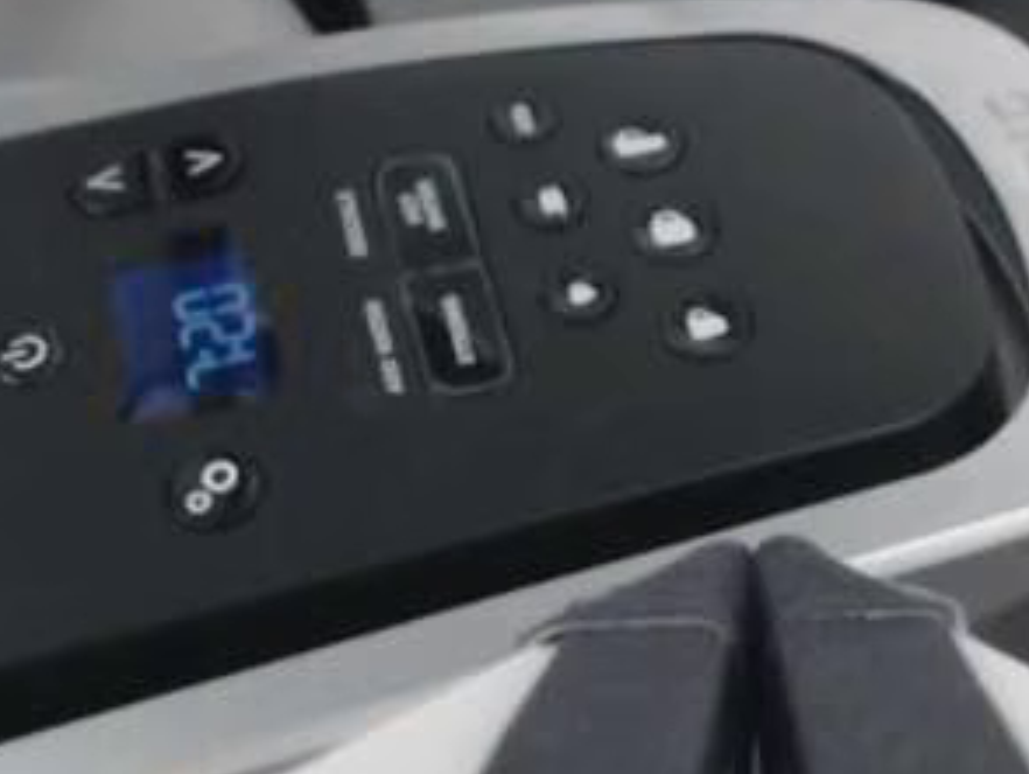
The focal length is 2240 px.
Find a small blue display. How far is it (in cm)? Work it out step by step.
Pixel: (194, 323)
Edges: (119, 332), (266, 318)
Apparent size = sqrt((266 - 119)^2 + (332 - 318)^2) = 148 px
Actual size: about 1.7 cm
Depth = focal length * actual size / apparent size = 2240 * 1.7 / 148 = 25.7 cm
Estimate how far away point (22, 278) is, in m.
0.270
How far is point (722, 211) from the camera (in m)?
0.277
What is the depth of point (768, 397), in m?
0.259
